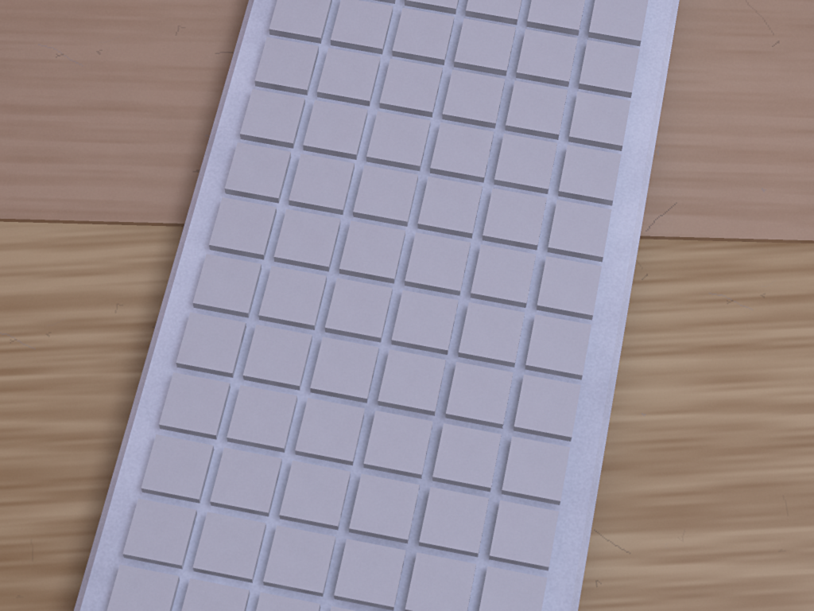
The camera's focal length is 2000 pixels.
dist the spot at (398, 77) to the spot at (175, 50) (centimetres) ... 7
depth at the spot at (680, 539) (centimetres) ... 55
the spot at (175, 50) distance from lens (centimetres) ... 62
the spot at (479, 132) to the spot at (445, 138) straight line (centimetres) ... 1
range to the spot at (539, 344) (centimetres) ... 56
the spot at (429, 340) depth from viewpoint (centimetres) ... 56
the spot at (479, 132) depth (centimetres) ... 59
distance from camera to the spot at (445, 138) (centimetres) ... 59
